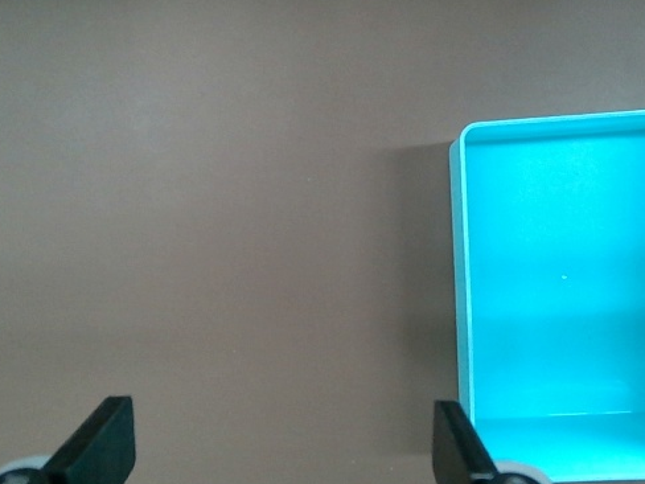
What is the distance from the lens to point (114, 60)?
527 mm

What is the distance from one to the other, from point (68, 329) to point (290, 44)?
39.5 centimetres

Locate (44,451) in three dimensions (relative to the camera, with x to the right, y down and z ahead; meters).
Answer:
(-0.321, 0.241, 0.592)

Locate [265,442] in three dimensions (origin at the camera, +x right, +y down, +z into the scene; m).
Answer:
(-0.064, 0.222, 0.573)

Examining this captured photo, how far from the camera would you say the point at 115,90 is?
0.531m

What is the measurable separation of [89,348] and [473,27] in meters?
0.534

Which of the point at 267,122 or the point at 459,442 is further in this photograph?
the point at 267,122

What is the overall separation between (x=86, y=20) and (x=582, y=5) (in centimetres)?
50.4

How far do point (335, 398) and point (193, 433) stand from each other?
0.165 metres

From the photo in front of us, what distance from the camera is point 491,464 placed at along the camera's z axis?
0.117 meters

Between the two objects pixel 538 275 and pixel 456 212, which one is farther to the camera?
pixel 538 275

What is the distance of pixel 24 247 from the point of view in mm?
561

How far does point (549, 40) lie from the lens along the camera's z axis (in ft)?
1.636

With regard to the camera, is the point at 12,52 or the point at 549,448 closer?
the point at 549,448

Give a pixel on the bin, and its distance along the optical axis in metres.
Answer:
[583,304], 0.531 metres

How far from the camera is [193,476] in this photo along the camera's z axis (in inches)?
23.01

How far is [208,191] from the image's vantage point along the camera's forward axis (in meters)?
0.540

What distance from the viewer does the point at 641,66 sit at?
497mm
